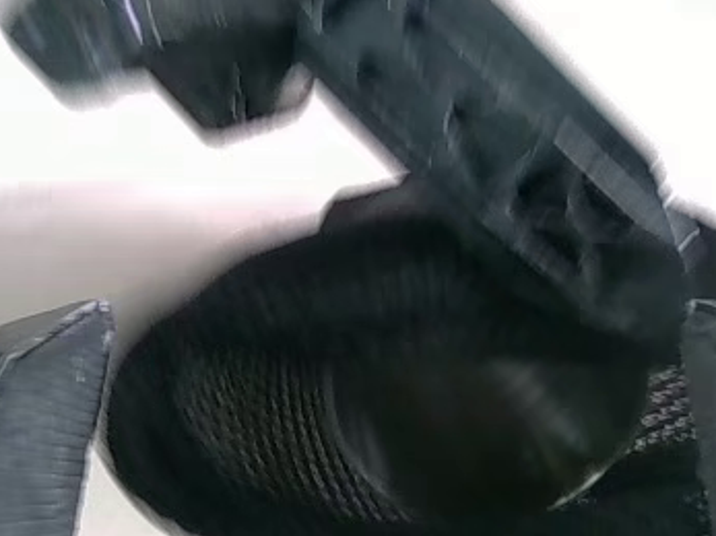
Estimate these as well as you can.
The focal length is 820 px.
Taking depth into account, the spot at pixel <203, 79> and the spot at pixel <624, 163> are 0.063 metres apart.
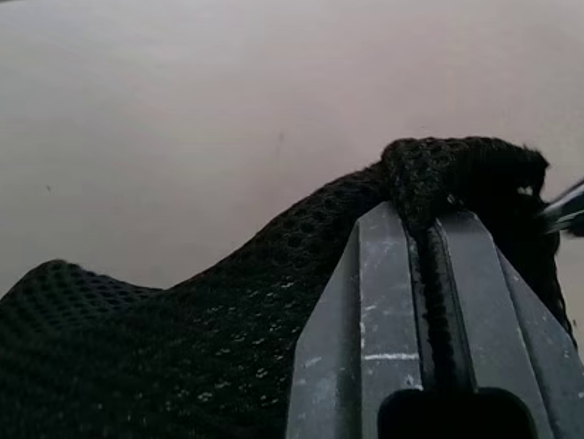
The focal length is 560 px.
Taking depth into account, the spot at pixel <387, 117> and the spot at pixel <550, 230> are 0.135 metres apart.
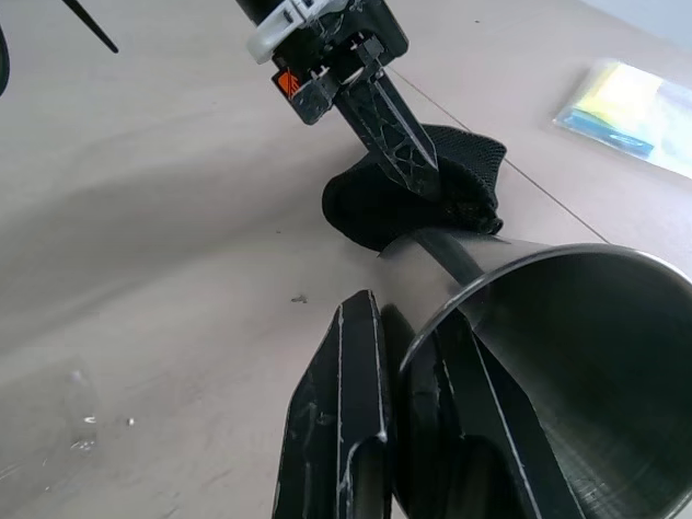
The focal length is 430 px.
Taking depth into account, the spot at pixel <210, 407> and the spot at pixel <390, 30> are 0.189 metres apart.
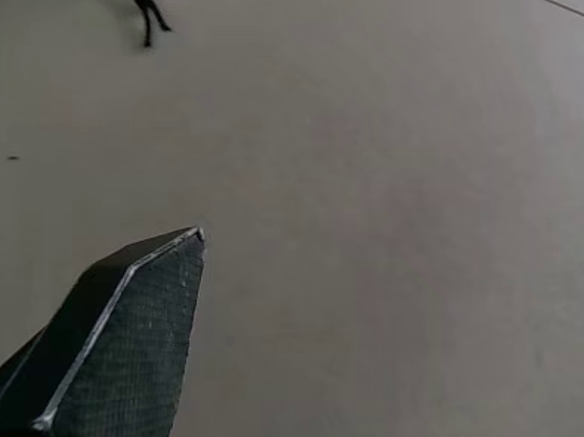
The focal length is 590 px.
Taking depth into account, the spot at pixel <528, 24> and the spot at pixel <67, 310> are 0.253 metres apart.
